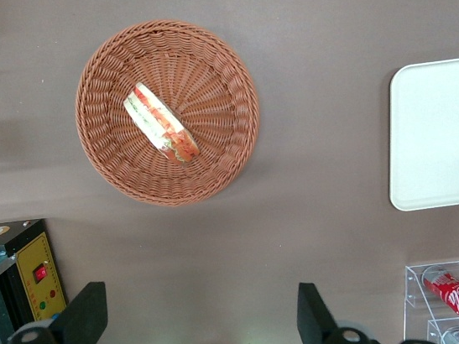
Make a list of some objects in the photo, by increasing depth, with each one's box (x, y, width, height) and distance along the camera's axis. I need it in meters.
- wrapped sandwich: [123, 82, 77, 82], 0.486 m
- round wicker basket: [76, 20, 183, 186], 0.546 m

